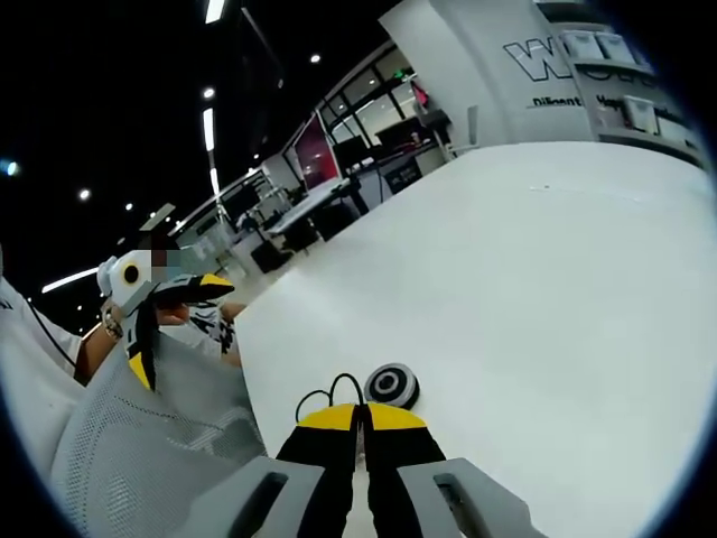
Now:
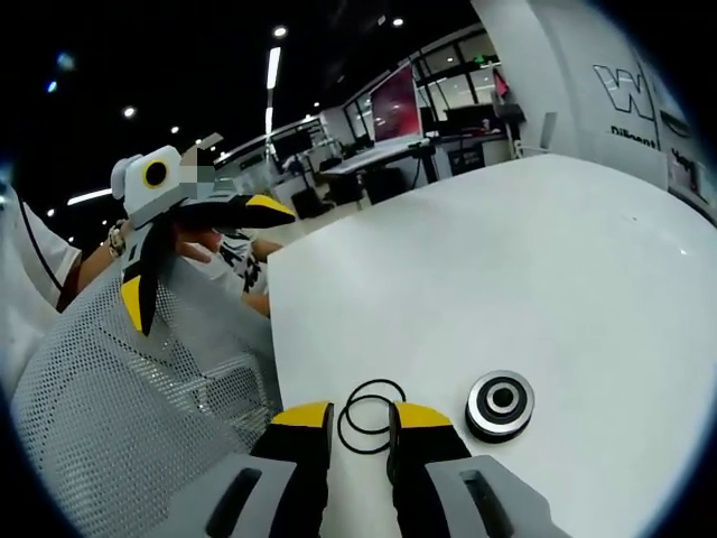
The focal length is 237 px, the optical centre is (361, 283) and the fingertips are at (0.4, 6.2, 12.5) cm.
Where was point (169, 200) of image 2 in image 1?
[145, 290]
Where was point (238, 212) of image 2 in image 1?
[197, 290]
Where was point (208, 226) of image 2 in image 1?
[179, 303]
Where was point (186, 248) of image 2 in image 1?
[166, 322]
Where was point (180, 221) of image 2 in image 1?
[157, 301]
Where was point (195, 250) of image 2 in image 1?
[173, 323]
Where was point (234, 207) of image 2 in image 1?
[193, 287]
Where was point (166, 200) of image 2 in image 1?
[143, 291]
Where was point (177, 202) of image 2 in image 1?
[152, 290]
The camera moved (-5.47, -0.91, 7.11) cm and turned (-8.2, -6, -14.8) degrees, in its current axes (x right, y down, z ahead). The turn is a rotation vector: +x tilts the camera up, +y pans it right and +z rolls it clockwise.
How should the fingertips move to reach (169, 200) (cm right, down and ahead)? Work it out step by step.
Same point in image 1: (145, 290)
Lens distortion: too large to triangulate
Depth by eye: about 16.3 cm
Right of the camera: about -18.7 cm
Down from the camera: about -8.1 cm
Offset = (right, down, depth) - fingertips = (-18.7, -8.1, 16.3) - (0.4, 6.2, 12.5) = (-19.1, -14.3, 3.8) cm
Between the fingers? no
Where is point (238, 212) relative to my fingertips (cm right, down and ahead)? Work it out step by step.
Same point in image 1: (197, 290)
Lens distortion: too large to triangulate
Depth by eye: about 18.7 cm
Right of the camera: about -11.2 cm
Down from the camera: about -6.5 cm
Offset = (right, down, depth) - fingertips = (-11.2, -6.5, 18.7) - (0.4, 6.2, 12.5) = (-11.6, -12.7, 6.2) cm
Between the fingers? no
